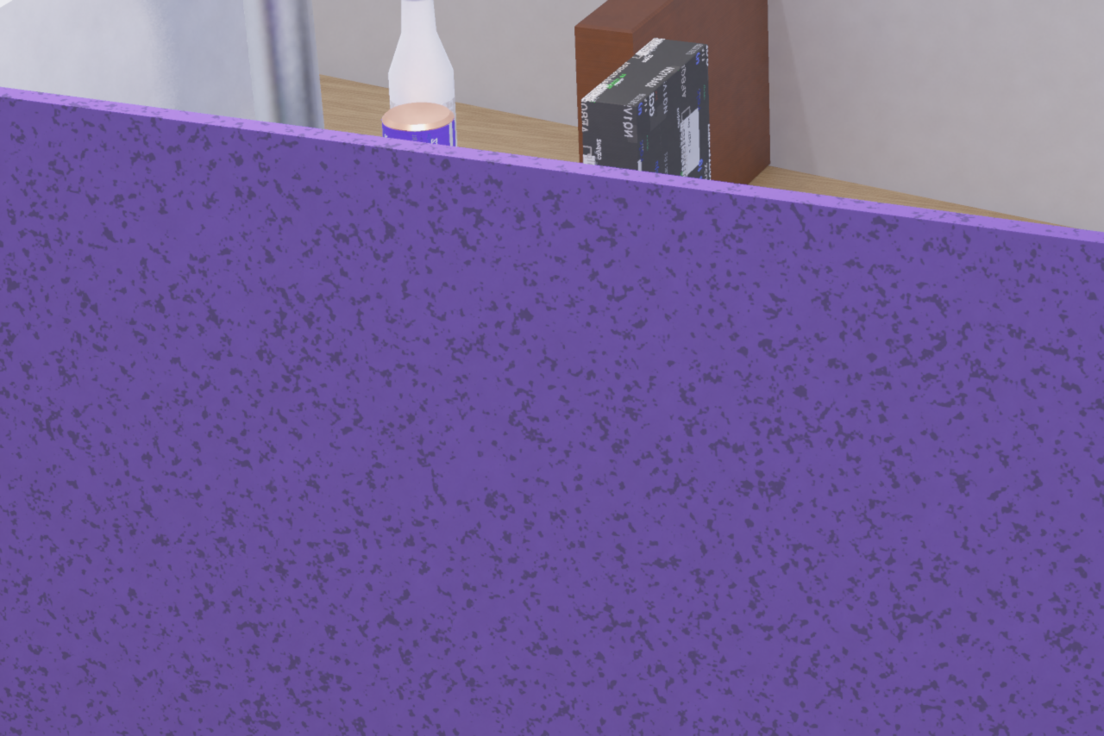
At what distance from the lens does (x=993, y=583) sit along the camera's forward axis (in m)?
3.202

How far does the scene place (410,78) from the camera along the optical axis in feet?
12.753

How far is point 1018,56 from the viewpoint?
250.57 inches

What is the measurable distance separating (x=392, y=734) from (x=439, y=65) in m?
0.699

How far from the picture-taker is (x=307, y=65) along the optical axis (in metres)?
4.192

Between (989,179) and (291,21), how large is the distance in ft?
8.169

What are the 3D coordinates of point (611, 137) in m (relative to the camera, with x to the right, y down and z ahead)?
(0.058, -0.223, 4.108)

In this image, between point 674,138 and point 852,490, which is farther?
point 674,138

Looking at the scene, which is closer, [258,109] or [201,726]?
[201,726]

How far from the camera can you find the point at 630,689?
11.095 ft

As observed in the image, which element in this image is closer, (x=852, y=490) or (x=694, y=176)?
(x=852, y=490)

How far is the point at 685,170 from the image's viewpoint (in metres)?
4.226

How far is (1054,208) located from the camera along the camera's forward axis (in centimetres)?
642.7

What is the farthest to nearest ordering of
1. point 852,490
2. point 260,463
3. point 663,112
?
point 663,112
point 260,463
point 852,490

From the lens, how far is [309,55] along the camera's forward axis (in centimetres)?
419.0

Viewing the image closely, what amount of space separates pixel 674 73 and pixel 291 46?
37.6 cm

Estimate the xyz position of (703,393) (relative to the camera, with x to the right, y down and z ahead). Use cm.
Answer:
(11.5, 1.9, 324.4)

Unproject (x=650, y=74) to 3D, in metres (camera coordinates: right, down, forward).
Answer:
(0.097, -0.287, 4.162)

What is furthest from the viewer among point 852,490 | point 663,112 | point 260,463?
point 663,112

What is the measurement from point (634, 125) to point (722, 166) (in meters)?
2.421

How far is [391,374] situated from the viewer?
3359mm

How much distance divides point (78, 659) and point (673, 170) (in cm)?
90.1

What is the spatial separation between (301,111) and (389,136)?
1.228 ft
